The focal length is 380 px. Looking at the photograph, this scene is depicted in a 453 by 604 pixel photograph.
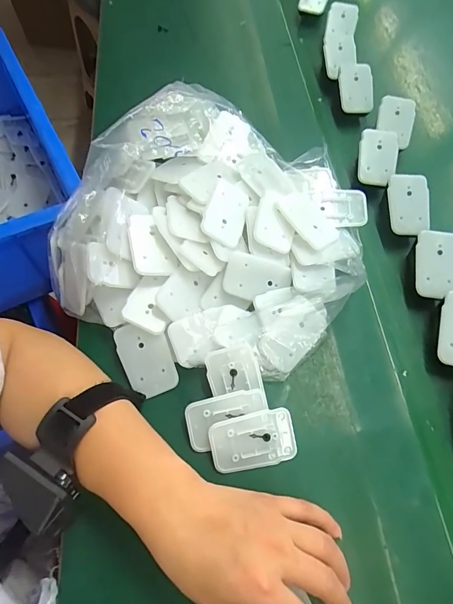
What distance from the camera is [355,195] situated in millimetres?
400

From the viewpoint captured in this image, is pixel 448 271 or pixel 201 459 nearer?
pixel 201 459

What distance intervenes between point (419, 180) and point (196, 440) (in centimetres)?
34.7

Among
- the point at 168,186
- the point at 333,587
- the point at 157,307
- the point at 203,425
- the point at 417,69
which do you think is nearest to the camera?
the point at 333,587

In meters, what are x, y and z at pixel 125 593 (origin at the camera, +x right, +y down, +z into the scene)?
(-0.098, 0.283, 0.365)

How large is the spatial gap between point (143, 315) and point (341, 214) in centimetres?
23.0

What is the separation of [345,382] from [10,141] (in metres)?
0.582

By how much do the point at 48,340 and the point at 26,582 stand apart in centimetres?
19.8

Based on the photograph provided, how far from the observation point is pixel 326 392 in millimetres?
339

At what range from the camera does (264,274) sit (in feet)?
1.211

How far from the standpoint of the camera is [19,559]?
1.036ft

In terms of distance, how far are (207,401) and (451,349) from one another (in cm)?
22.4

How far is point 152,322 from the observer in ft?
1.134

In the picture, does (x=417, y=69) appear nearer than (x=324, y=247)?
No

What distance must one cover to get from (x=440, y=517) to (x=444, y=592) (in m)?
0.049

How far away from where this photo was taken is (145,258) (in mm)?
350

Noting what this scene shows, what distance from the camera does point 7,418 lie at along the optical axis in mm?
282

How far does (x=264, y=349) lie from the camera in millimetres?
342

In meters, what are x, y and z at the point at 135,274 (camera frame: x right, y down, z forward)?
(-0.087, -0.026, 0.360)

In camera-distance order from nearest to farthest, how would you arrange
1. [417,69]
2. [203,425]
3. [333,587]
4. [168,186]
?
[333,587], [203,425], [168,186], [417,69]

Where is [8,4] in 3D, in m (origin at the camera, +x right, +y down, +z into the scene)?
(-0.689, -0.939, 1.194)

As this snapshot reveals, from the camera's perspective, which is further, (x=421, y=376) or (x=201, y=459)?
(x=421, y=376)

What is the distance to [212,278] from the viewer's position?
36.3 cm
